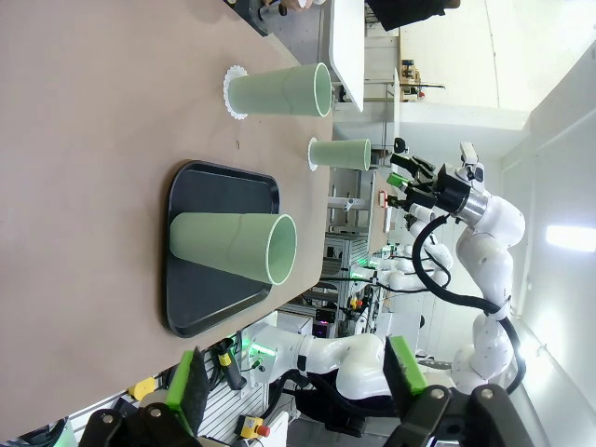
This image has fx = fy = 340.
To tow the tray at <201, 295> toward the nearer side edge of the picture, do you pull it right?
no

Which way should a virtual pan shift the view, left or right, so that the tray at <201, 295> drifts toward the centre?
left

